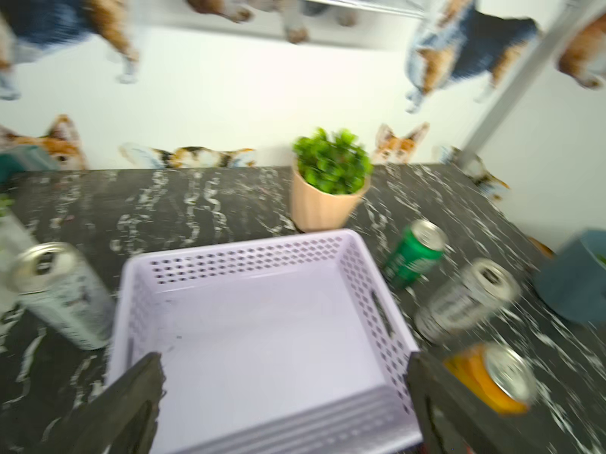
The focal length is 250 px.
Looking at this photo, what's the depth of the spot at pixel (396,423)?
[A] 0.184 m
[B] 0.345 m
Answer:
[B]
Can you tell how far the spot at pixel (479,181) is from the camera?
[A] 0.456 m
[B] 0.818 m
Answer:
[B]
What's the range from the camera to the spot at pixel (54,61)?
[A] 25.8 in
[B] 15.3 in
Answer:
[B]
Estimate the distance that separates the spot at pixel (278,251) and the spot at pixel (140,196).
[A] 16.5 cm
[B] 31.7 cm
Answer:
[B]
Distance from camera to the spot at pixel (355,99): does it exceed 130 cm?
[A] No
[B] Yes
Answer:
[A]
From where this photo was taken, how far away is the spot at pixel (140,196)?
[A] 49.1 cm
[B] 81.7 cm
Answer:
[A]
